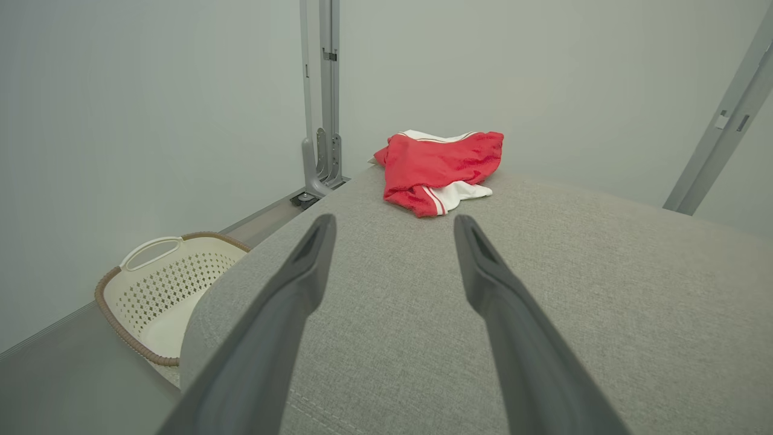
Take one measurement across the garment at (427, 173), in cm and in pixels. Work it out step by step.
Actual size ≈ 15.1 cm
Edges: (385, 172), (489, 175)
Apparent size = √((489 − 385)² + (175 − 172)²) = 104 px
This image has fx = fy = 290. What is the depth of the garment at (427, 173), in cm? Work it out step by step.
Distance from the camera = focal length × actual size ÷ apparent size = 290 × 15.1 ÷ 104 = 42.1 cm
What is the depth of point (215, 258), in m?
0.598
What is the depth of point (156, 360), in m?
0.412
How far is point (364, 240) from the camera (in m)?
0.310
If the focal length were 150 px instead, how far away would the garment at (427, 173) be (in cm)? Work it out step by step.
Distance from the camera = focal length × actual size ÷ apparent size = 150 × 15.1 ÷ 104 = 21.8 cm
